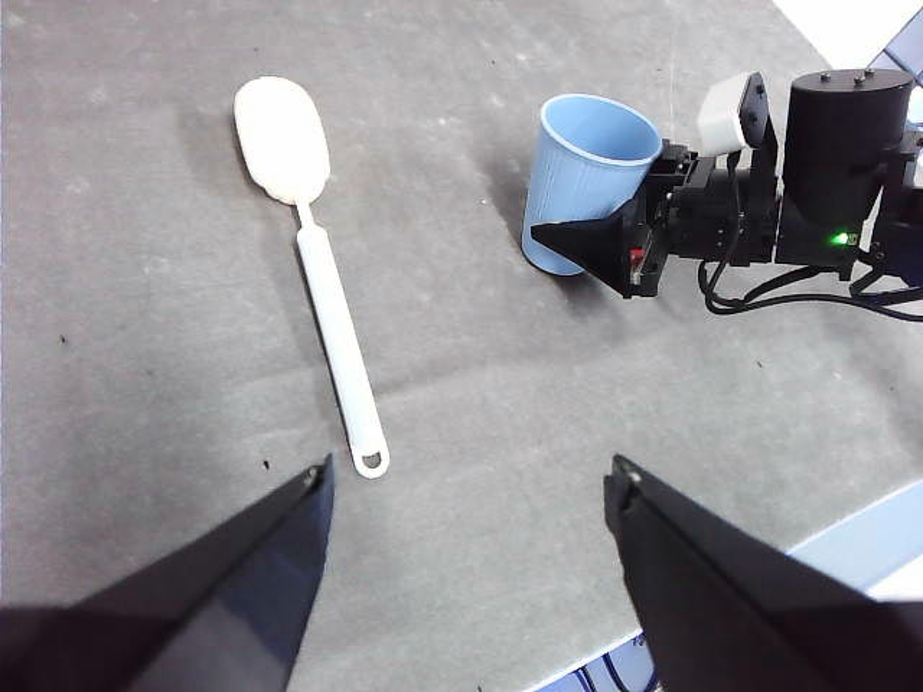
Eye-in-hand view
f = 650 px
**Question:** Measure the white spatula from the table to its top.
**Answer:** 5.2 cm

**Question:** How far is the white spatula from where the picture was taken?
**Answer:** 41.2 cm

